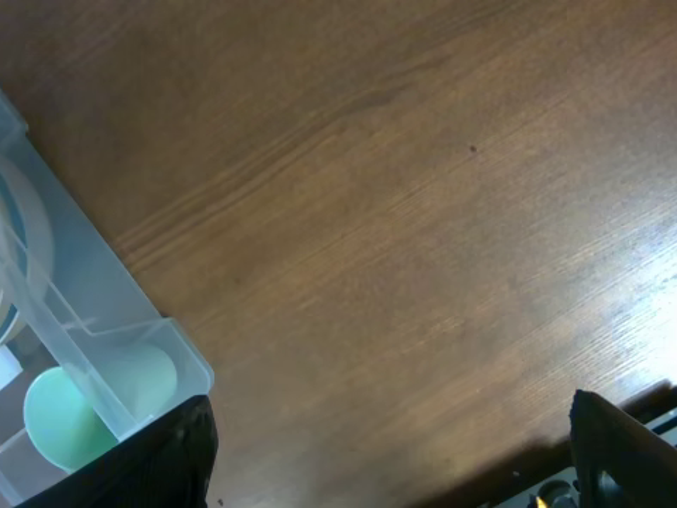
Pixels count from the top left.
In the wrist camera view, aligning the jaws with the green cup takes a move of 23.6 cm left and 19.7 cm down.
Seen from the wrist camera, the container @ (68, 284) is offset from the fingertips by 28.1 cm left.
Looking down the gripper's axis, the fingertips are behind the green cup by 18.0 cm.
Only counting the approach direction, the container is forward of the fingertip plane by 28.2 cm.
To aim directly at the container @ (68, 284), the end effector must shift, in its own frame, down.
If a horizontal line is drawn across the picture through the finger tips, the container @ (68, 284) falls above it.
